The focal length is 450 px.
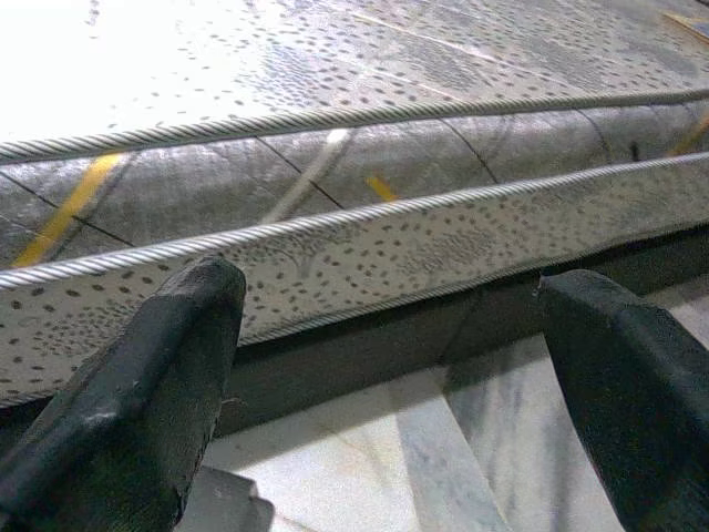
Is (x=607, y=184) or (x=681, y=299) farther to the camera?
(x=681, y=299)

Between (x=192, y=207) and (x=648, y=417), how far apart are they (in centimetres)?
27.4

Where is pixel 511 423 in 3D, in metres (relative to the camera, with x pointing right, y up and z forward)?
(0.229, -0.236, 0.664)

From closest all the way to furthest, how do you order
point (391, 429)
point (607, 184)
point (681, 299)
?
point (607, 184)
point (391, 429)
point (681, 299)

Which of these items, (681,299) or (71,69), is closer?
(71,69)

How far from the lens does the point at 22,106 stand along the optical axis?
0.280m

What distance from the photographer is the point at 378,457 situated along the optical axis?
0.599 m

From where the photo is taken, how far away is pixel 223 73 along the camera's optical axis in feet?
1.124

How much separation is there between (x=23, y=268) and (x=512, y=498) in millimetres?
602

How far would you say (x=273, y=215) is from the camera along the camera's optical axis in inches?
12.47

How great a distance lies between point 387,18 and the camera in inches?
18.37

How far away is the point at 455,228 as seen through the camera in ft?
1.327

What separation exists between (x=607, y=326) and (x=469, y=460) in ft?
2.014

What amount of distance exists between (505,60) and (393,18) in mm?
124

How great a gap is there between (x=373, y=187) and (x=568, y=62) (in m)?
0.283

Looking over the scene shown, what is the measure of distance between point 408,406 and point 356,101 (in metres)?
0.459

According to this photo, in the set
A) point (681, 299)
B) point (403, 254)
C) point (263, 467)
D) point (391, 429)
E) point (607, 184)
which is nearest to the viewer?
point (403, 254)

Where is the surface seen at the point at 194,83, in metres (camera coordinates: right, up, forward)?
(-0.116, 0.130, 0.328)

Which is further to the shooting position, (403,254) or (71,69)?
(403,254)

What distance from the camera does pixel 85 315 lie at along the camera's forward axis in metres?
0.300

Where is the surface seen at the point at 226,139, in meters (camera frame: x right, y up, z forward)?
(-0.083, 0.080, 0.292)

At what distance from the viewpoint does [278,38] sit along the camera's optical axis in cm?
39.8

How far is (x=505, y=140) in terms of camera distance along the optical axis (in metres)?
0.374
